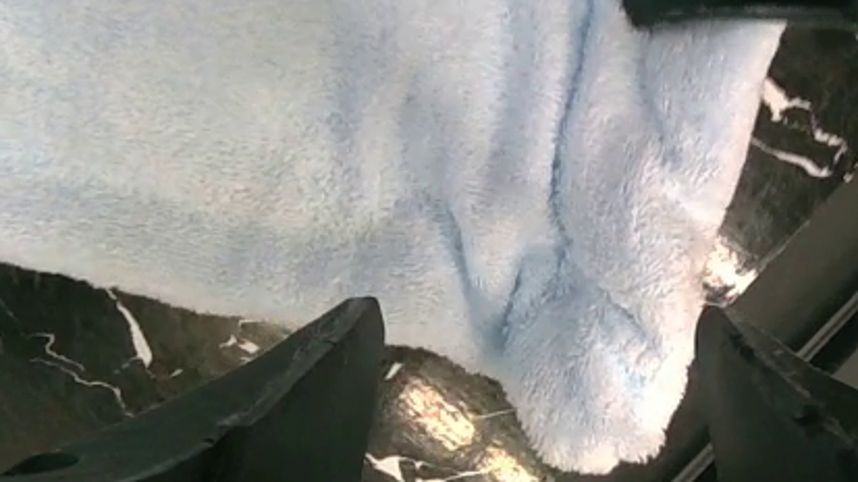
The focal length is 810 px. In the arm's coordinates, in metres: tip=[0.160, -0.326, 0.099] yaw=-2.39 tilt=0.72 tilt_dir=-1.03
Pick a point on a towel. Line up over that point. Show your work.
Towel: pixel (258, 36)
Where the gripper would land: (494, 253)
Gap right in the image ≈ -0.061 m
Gap up in the image ≈ 0.057 m
Image right, in the arm's axes = (cos(yaw), sin(yaw)) = (cos(-2.39), sin(-2.39)) = (-0.731, -0.683)
Image up, in the arm's axes = (-sin(yaw), cos(yaw)) = (0.683, -0.731)
Move = gap right * image right + gap up * image up = -0.061 * (-0.731, -0.683) + 0.057 * (0.683, -0.731) = (0.084, 0.000) m
Target = tip + move = (0.160, -0.326) + (0.084, 0.000) = (0.244, -0.326) m
Distance to move = sqrt(0.084^2 + 0.000^2) = 0.084 m
Lined up before moving (within 0.02 m)? 0.084 >= 0.02, so no
